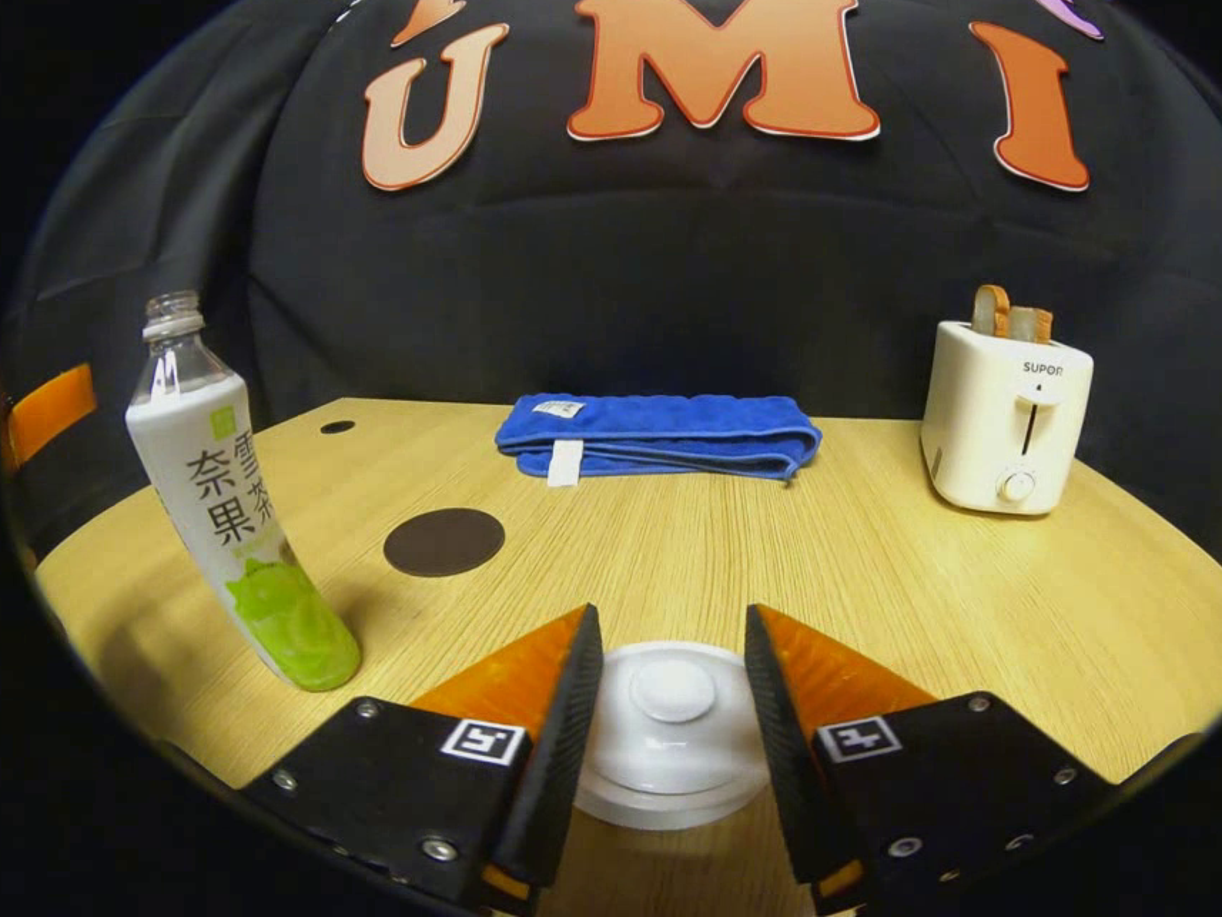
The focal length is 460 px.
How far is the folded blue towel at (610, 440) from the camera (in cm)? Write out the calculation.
Actual size: about 34.6 cm
Endpoints: (496, 439), (819, 442)
Apparent size = sqrt((819 - 496)^2 + (442 - 439)^2) = 323 px
Depth = focal length * actual size / apparent size = 460 * 34.6 / 323 = 49.3 cm
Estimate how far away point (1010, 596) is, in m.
0.209
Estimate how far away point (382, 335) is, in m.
0.641
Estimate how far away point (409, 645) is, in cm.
19.5
